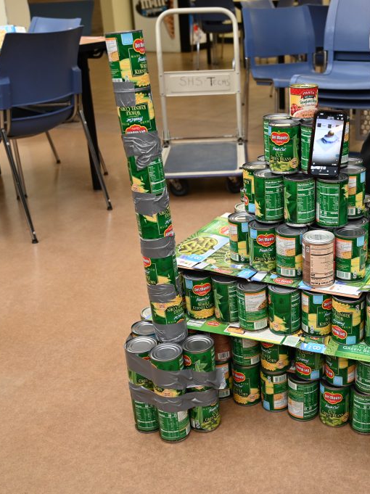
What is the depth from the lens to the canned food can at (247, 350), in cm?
186.5
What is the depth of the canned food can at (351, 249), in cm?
172.9
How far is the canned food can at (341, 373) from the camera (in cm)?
178.5
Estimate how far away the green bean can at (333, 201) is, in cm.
173.6
